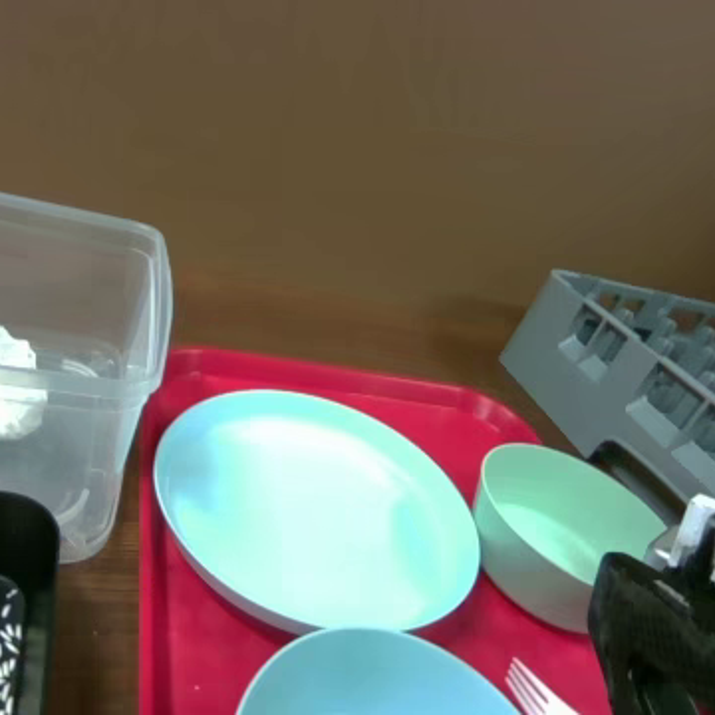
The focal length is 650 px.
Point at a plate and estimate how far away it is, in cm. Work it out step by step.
Location: (314, 513)
Edges: (163, 512), (469, 512)
Size in pixels = 469 - 163 = 306 px
Real size ~ 17.6 cm
Distance = focal length * real size / size in pixels = 650 * 17.6 / 306 = 37.4 cm
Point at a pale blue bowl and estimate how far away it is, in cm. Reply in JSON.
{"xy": [364, 672], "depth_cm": 25.3}
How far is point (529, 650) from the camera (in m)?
0.328
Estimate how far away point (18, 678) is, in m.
0.245
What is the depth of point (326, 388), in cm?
49.2
